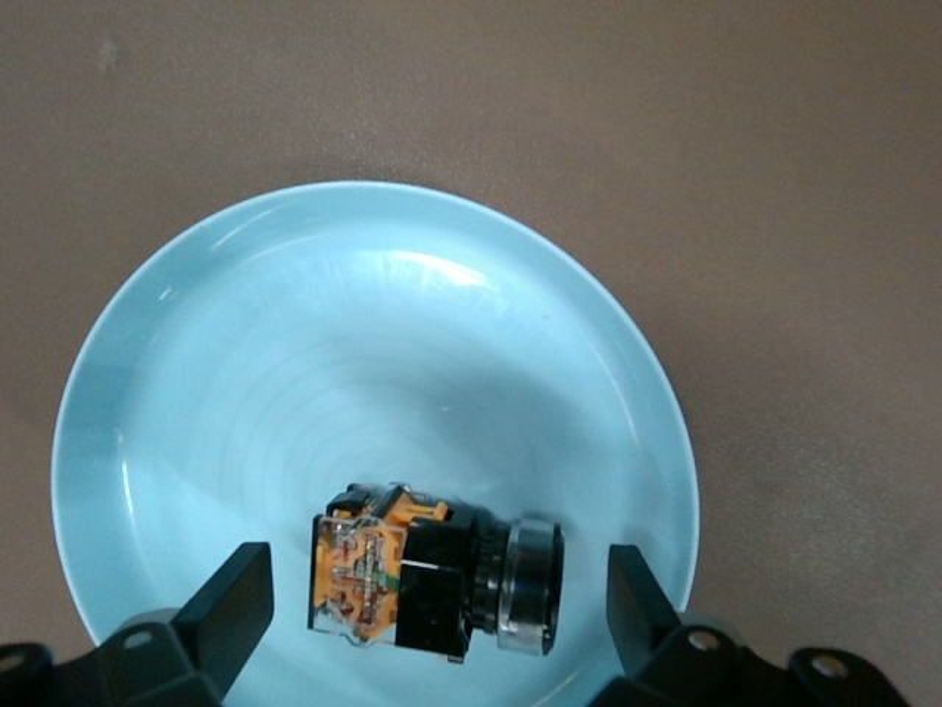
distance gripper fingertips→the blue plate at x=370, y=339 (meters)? 0.071 meters
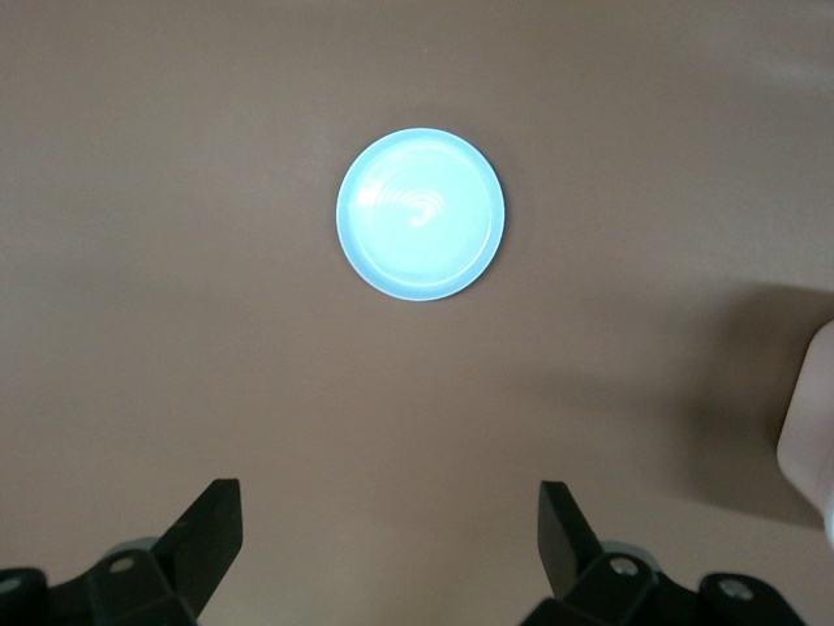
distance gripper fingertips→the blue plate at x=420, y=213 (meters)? 0.436 meters
